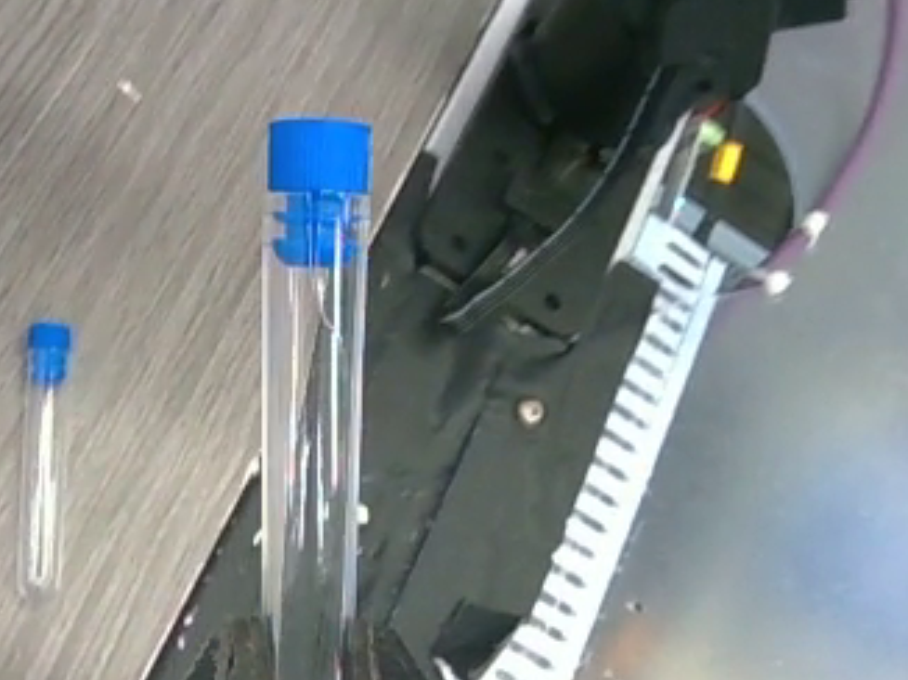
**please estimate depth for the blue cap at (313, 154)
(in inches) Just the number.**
5.0

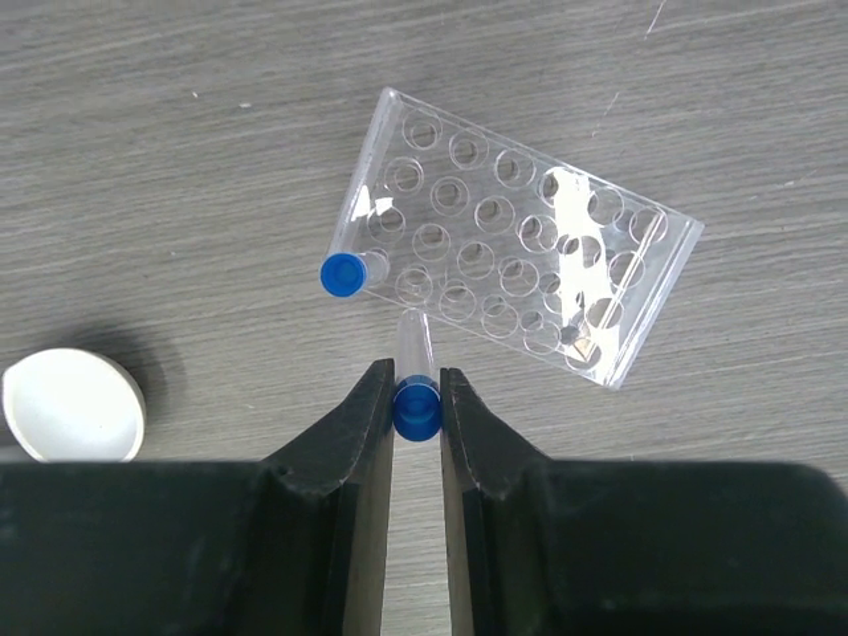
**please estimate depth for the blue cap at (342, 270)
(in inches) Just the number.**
6.2

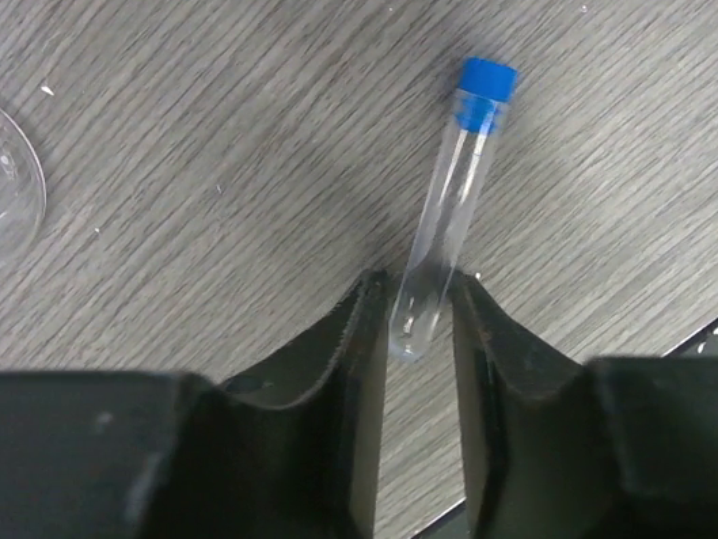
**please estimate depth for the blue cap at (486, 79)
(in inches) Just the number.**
5.0

